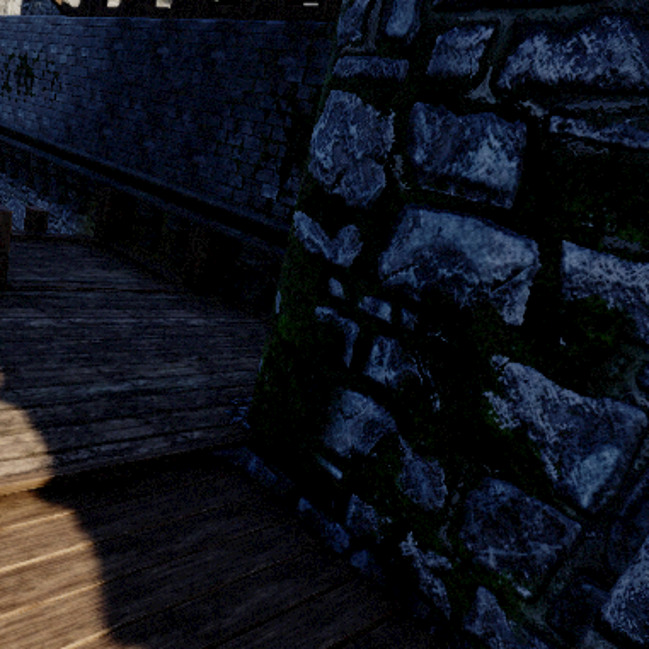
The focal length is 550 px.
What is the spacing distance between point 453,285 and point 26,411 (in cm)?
330

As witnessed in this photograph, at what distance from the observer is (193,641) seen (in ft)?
8.98

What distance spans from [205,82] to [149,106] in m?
1.56

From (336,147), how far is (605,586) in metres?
3.02

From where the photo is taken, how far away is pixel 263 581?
3241mm

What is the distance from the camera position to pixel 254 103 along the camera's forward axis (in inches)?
294

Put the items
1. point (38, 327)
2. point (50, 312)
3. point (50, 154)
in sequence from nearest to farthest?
point (38, 327)
point (50, 312)
point (50, 154)

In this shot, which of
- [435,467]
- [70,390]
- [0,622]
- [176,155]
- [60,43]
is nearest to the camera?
[0,622]

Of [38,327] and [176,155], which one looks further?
[176,155]

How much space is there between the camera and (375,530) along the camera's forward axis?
11.8ft

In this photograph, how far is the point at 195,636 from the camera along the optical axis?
2.77 m

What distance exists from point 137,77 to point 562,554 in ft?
31.7

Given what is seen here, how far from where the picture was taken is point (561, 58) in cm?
269

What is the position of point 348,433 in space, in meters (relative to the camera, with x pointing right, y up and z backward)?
(0.16, -0.75, -3.75)

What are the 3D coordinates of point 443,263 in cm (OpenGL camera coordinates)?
(69, 36, -319)

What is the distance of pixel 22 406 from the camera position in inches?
166

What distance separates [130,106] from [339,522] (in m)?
8.55

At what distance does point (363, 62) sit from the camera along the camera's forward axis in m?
3.61

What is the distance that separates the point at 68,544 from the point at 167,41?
321 inches

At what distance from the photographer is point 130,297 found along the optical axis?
7.45 m

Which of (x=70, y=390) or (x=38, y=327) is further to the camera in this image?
(x=38, y=327)

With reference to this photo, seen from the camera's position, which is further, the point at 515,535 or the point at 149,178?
the point at 149,178

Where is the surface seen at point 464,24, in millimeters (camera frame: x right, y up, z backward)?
(781, 1683, -3073)
